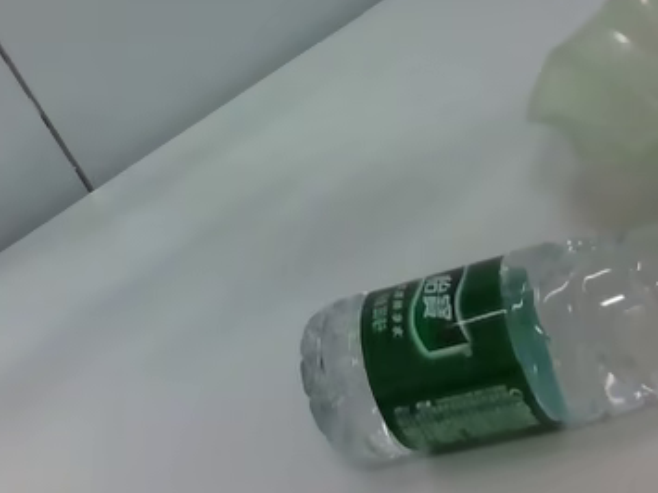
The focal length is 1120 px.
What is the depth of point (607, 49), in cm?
54.6
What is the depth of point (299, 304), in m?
0.571
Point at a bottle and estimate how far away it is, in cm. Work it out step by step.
Pixel: (551, 336)
Opposite edges: (546, 246), (585, 423)
Size in pixels = √((585 - 546)² + (423 - 246)²) = 181 px
True size ≈ 6.1 cm
Depth = focal length × true size / size in pixels = 1120 × 6.1 / 181 = 37.7 cm
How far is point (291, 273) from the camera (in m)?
0.604
